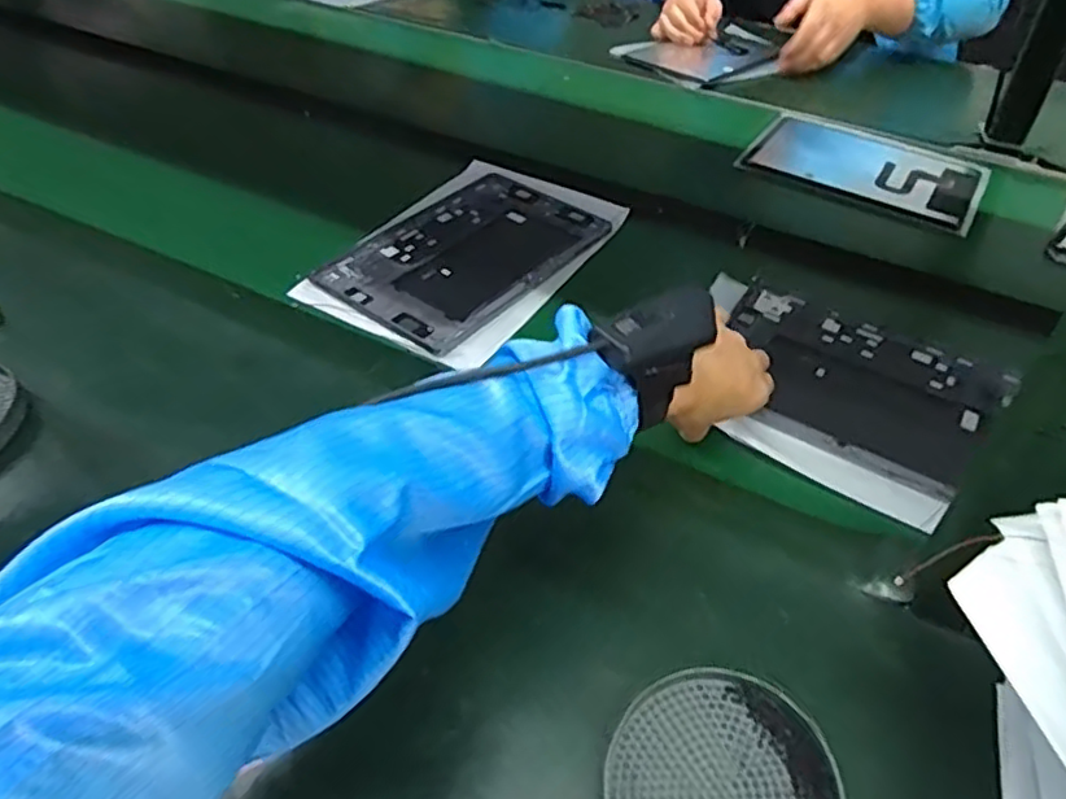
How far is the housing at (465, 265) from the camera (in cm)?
72.7
